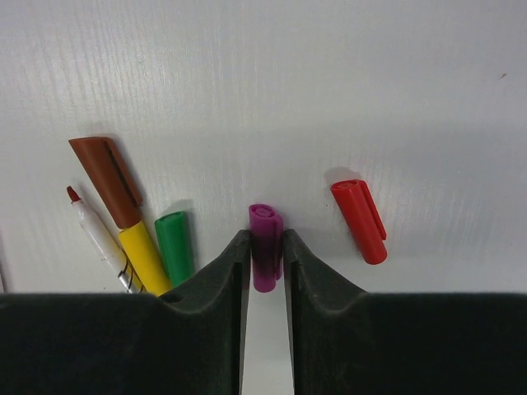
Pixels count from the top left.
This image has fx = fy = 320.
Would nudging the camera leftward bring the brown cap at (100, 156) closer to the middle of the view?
yes
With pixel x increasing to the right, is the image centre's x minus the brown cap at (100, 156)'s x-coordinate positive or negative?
positive
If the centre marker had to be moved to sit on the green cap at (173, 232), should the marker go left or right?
left
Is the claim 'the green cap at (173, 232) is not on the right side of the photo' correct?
yes
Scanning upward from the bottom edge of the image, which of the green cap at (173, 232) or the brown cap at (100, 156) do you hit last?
the brown cap
